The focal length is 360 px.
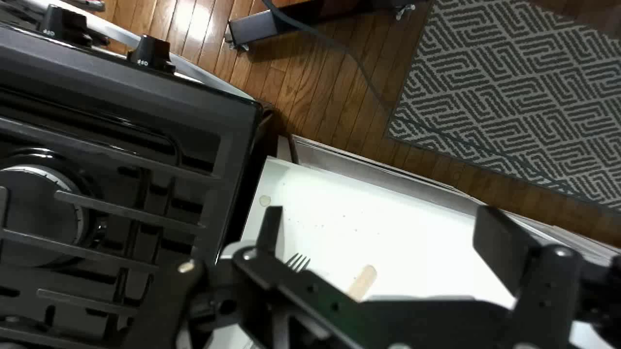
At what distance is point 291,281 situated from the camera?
0.093m

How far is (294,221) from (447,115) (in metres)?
1.102

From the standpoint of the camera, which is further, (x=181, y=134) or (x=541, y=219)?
(x=541, y=219)

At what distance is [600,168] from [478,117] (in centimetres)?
55.6

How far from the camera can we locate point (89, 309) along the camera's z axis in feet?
1.274

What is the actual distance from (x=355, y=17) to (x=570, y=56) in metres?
0.803

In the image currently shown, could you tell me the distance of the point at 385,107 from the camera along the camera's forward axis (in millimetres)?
1295

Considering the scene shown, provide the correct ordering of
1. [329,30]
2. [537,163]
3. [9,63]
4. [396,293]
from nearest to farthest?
[9,63] < [396,293] < [329,30] < [537,163]

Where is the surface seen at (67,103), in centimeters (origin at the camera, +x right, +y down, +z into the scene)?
(-23.5, -7.1, 34.1)

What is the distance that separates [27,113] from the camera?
344mm

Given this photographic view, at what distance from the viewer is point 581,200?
1.431m

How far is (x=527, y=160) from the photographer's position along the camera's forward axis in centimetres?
137.9

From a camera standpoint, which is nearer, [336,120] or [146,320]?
[146,320]

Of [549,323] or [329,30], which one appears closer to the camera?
[549,323]

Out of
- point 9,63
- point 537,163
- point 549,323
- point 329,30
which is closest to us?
point 549,323

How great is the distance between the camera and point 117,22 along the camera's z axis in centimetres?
117.1

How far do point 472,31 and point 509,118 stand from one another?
13.76 inches

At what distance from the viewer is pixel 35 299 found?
1.257 feet

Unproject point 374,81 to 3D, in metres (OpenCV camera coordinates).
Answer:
(0.219, -0.342, 1.272)

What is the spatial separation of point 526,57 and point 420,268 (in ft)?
4.012

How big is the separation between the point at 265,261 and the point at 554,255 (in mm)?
92

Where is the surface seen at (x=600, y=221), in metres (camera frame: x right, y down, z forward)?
(1.174, 0.181, 1.457)

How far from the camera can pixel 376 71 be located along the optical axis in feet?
4.148
